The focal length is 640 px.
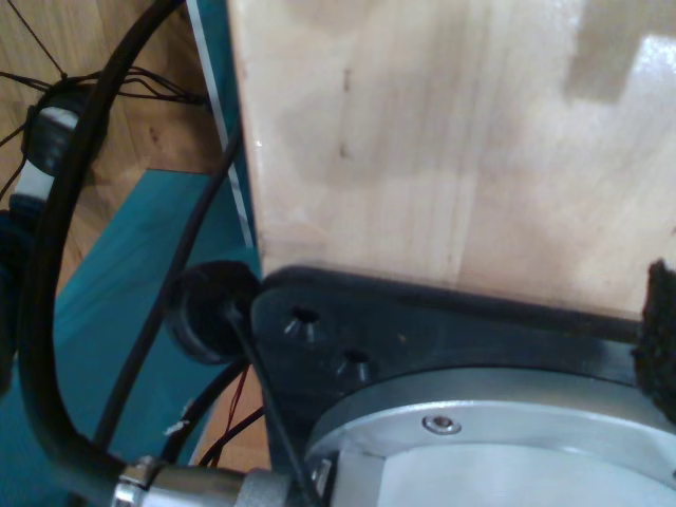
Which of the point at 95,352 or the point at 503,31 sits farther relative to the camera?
the point at 95,352

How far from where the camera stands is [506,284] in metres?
0.12

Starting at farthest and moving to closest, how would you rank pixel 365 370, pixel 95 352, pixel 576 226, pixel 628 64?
pixel 95 352
pixel 365 370
pixel 576 226
pixel 628 64

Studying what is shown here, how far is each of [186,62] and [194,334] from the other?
2.843 feet

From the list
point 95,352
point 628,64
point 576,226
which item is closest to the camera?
point 628,64

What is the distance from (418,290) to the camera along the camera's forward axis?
0.427 feet

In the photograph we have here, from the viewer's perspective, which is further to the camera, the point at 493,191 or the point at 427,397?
the point at 427,397

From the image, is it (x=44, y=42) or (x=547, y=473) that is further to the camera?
(x=44, y=42)

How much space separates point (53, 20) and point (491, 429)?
96.1 centimetres

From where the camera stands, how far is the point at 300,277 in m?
0.13

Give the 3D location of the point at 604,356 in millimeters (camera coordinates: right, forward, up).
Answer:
(52, 126, -19)

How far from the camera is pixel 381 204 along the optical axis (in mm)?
117

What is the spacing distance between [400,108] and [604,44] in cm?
3.0

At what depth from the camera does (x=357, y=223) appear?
121 mm

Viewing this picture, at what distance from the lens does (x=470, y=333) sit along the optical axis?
130 millimetres

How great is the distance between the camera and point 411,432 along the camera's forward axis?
147 millimetres

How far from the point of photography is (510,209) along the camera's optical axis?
11.2 cm

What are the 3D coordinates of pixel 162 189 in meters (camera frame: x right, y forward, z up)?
(-0.299, 1.112, 0.117)

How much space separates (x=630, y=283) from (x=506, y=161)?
36 millimetres

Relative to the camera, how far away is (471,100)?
9.8 centimetres

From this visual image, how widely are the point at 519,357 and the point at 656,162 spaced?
1.94 inches

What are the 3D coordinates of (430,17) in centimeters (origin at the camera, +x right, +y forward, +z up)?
(1.3, 9.1, 3.4)
